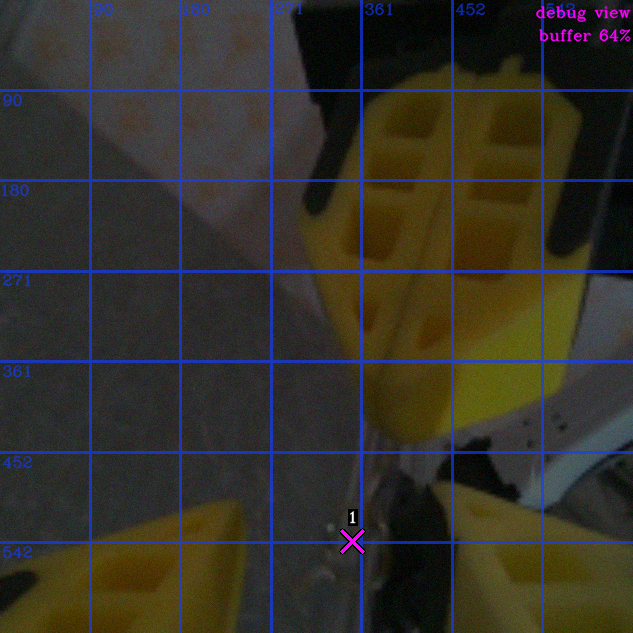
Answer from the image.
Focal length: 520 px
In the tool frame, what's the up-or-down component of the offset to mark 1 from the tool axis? down: 31.9 centimeters
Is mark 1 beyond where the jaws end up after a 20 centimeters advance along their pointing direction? yes
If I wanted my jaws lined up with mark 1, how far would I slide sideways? right: 1.9 centimeters
